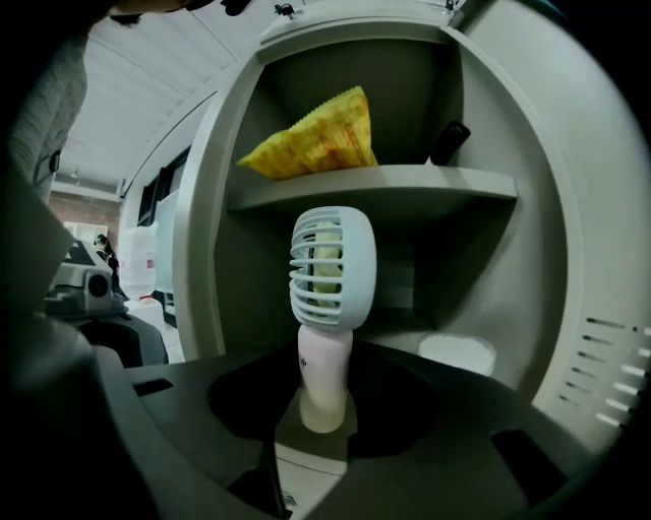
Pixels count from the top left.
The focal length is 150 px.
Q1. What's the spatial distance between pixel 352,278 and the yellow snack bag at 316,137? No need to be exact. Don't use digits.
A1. Ninety-seven millimetres.

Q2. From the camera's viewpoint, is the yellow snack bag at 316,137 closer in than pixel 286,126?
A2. Yes.

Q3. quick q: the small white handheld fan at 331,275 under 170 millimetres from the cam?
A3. Yes.

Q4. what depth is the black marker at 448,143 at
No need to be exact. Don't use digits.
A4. Seventy-five millimetres.

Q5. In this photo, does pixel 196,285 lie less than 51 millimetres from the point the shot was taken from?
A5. No.

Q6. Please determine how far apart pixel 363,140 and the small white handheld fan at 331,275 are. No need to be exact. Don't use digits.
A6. Ninety-eight millimetres.

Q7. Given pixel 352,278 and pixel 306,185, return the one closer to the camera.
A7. Pixel 352,278.

